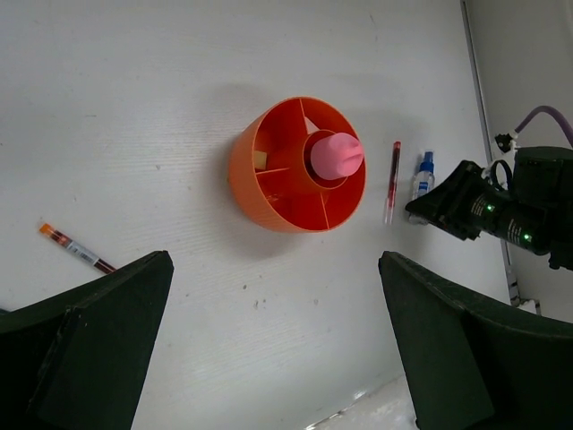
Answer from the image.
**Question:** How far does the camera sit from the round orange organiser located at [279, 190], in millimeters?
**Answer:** About 408 mm

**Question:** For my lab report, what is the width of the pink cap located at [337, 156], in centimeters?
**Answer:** About 5.1 cm

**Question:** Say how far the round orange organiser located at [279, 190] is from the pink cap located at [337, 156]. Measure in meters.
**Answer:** About 0.102 m

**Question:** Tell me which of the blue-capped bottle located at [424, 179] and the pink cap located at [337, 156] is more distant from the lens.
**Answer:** The blue-capped bottle

